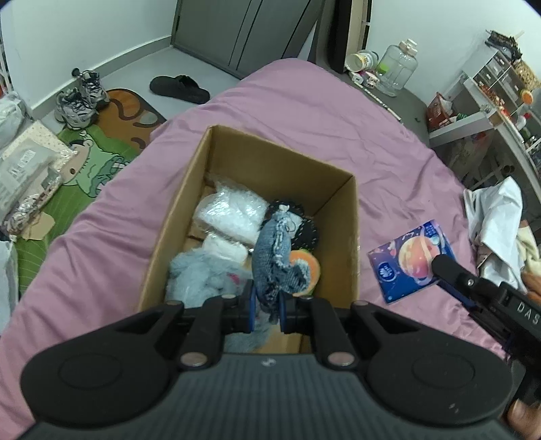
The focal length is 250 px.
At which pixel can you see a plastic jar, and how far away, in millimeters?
(397, 66), 627 millimeters

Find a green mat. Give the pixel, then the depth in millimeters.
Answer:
[91, 162], 705 millimeters

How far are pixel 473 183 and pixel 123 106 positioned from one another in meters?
1.51

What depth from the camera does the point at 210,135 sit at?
220mm

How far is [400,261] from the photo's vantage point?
0.19 metres

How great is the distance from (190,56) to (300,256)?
1431 millimetres

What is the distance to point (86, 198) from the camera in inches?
25.78

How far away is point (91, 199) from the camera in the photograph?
0.66 metres

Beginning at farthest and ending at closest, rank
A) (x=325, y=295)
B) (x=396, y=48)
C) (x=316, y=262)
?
(x=396, y=48) → (x=316, y=262) → (x=325, y=295)

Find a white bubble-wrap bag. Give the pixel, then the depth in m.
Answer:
(233,212), 0.244 m

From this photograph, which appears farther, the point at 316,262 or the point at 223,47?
the point at 223,47

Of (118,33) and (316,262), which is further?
(118,33)

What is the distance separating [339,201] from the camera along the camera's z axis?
0.26 meters

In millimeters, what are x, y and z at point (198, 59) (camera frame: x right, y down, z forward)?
(-392, -941, 1161)

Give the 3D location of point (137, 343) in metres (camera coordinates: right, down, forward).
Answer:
(-0.038, 0.034, 0.061)

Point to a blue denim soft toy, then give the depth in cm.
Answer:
(275, 261), 13.0 cm

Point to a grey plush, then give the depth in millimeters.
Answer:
(200,276), 182 millimeters

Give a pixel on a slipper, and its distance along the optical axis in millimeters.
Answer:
(179, 89), 924 millimeters

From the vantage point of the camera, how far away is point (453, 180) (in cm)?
49.8

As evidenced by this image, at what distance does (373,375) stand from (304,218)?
0.23m

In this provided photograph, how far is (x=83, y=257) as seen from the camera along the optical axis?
0.20 metres

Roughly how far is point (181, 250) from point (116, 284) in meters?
0.07

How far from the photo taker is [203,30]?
3.365ft
